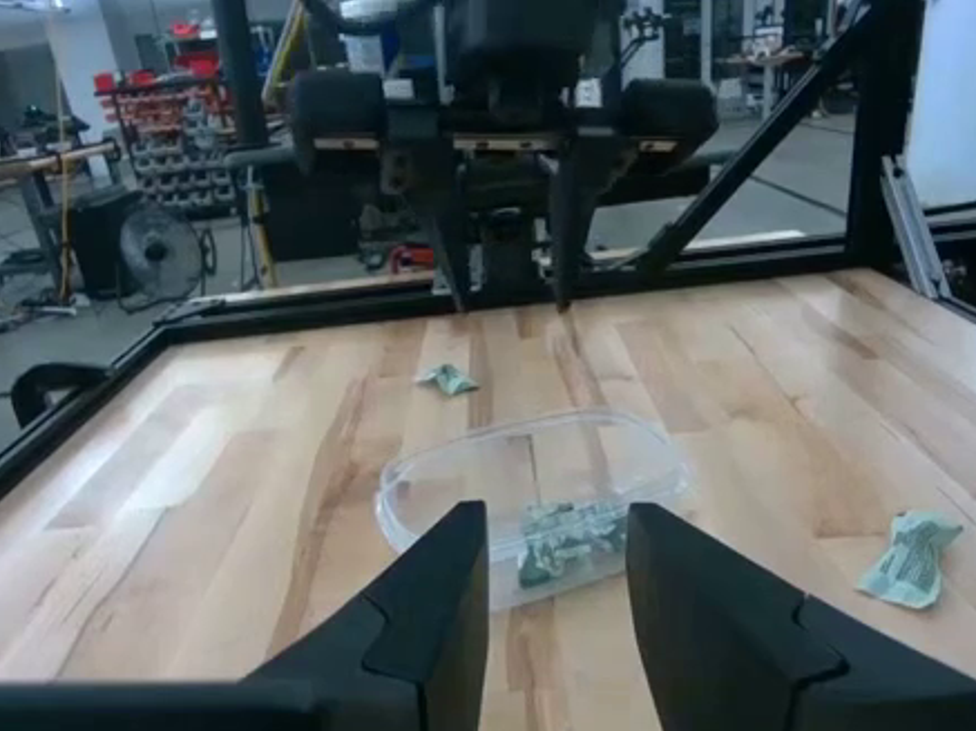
Measured along the approach axis, the fingertips are short of the cup at <532, 501> by 0.273 m.
